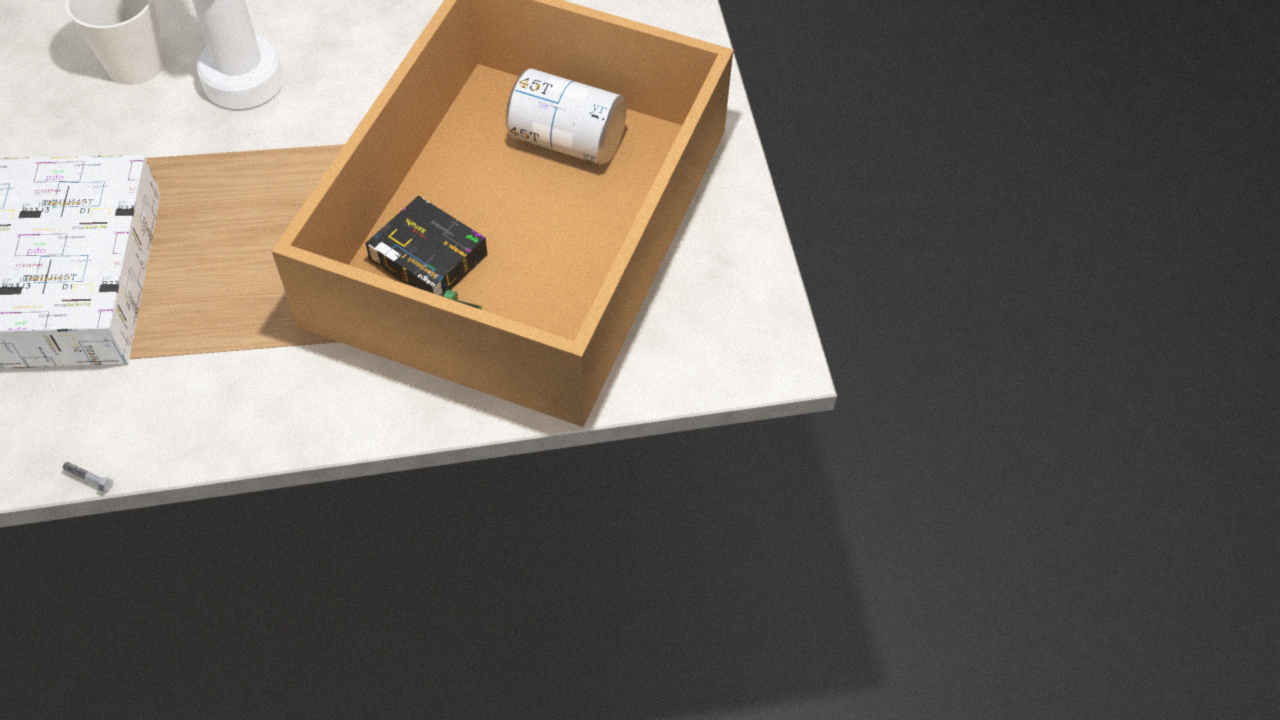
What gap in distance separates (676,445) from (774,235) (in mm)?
612

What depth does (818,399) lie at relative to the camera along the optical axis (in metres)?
1.266

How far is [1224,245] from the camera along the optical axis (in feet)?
7.043

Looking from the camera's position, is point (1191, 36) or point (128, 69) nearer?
point (128, 69)

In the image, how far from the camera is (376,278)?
1.177m

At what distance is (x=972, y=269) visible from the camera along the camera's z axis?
210.8 centimetres

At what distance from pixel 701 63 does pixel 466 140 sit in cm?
26.6

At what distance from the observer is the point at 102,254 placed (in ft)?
4.129

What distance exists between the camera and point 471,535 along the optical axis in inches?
72.24

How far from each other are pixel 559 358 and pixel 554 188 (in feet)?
0.975

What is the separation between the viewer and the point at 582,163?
1.411m

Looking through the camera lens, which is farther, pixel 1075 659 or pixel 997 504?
pixel 997 504

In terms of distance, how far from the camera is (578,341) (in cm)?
114.5

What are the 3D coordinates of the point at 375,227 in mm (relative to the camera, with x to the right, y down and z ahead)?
(-269, -135, 1357)

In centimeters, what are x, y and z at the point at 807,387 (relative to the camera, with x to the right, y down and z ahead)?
(16.0, 2.6, 126.9)

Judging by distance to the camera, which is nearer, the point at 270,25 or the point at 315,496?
the point at 270,25

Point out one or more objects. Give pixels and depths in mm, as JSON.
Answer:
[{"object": "can", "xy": [566, 116], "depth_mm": 1359}, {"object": "bolt", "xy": [89, 476], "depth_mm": 1188}]

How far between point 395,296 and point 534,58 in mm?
398
